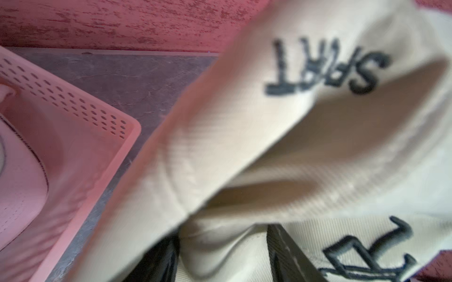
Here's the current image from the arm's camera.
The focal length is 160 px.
How far left or right of the fingertips is the pink basket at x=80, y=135?
24.0 centimeters to the left to line up with the pink basket.
Tell me how far into the scene the pink basket sits, measured from the camera.
I'd estimate 26.6 centimeters.
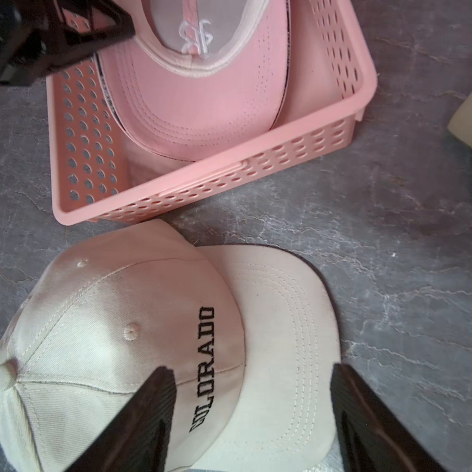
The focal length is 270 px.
How far left or right of the fingertips is the pink brim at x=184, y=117?
6.8 centimeters to the left to line up with the pink brim.
Tell me how far into the scene the pink brim sits, measured from the camera.
I'd estimate 26.7 centimeters.
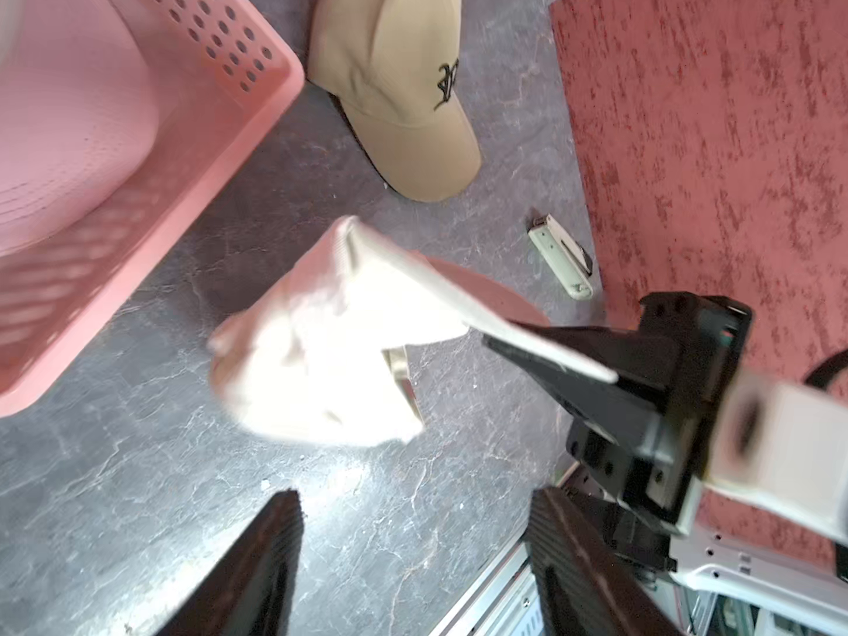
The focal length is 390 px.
How far left or right of the fingertips is the black logo?
3.3 centimeters to the right to line up with the black logo.
Tell me how far into the scene the brim at x=426, y=159 sits, measured from the camera.
I'd estimate 43.4 centimeters.
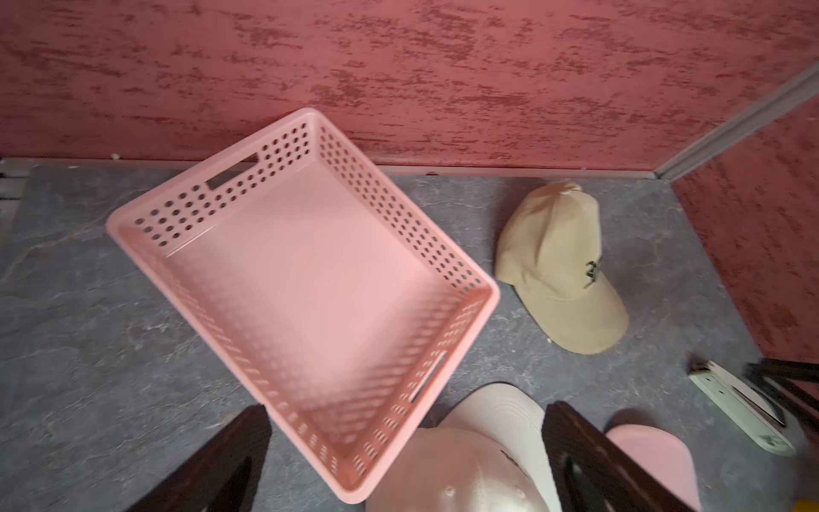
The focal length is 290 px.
How far left or right of the fingertips is the baseball cap at x=550, y=248?
20.0 centimeters to the right to line up with the baseball cap at x=550, y=248.
Tell me how far into the scene the pink basket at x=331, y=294 sits, measured from the camera.
I'd estimate 37.3 centimeters.
